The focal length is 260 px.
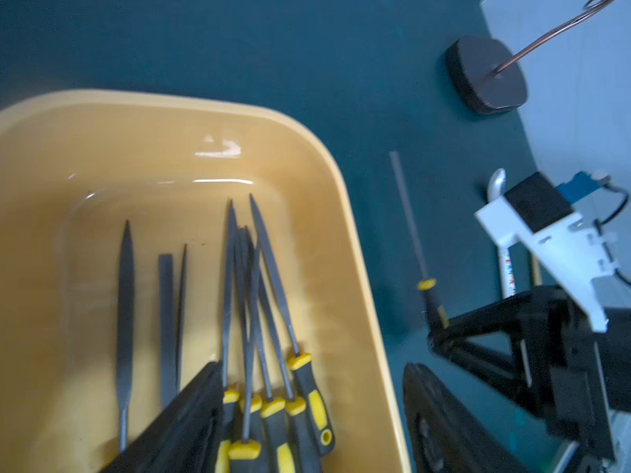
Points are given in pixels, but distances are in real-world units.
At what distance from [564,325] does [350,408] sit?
5.58 inches

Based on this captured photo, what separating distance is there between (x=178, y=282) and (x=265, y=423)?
0.325 feet

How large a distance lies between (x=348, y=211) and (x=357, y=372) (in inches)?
3.77

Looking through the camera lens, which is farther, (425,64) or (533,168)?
(533,168)

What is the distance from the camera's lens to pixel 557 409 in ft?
0.526

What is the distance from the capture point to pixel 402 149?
0.303m

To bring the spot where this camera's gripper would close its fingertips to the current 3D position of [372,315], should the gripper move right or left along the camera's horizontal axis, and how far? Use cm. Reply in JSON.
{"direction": "right", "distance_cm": 3.2}

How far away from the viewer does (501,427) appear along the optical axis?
0.286m

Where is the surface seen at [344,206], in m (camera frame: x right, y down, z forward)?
(0.018, -0.017, 0.160)

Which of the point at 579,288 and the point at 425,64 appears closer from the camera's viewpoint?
the point at 579,288

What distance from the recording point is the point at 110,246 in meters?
0.153

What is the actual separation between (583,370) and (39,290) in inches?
11.35

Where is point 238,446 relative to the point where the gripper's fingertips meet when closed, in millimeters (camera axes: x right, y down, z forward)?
(-45, 64, 57)

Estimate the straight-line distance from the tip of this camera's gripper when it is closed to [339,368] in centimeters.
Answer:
9.8

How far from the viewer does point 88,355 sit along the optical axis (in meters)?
0.138

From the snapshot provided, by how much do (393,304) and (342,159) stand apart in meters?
0.139

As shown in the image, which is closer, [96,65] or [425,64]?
[96,65]

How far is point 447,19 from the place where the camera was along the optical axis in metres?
0.430

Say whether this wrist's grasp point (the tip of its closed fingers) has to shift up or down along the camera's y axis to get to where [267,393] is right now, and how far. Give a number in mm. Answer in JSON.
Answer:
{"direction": "down", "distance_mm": 48}

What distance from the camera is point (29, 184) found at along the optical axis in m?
0.116

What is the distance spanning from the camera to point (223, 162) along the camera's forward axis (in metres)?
0.182

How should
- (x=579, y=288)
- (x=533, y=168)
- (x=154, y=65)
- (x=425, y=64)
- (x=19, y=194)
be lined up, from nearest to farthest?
1. (x=19, y=194)
2. (x=579, y=288)
3. (x=154, y=65)
4. (x=425, y=64)
5. (x=533, y=168)

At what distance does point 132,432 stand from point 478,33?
69.1 centimetres

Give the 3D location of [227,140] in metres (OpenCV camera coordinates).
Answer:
(-0.054, -0.056, 0.164)

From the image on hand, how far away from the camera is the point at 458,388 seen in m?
0.267

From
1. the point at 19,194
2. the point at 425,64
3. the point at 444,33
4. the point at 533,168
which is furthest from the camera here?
the point at 533,168

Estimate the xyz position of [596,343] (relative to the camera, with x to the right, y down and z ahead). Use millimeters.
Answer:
(163, 58, 153)
